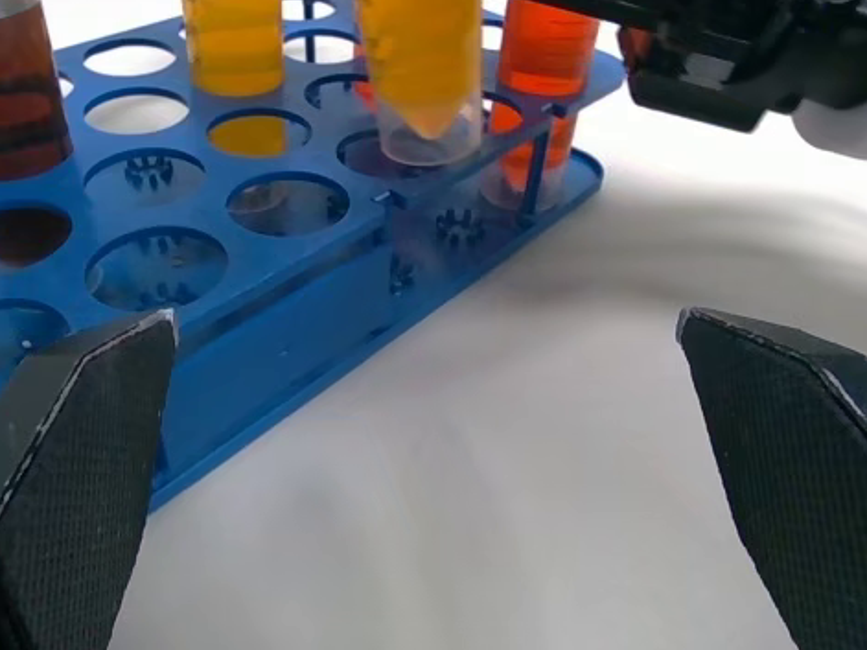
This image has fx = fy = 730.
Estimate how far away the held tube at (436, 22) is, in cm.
17.0
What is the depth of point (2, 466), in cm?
6.1
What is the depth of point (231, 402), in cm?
15.5
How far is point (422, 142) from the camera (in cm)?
18.2
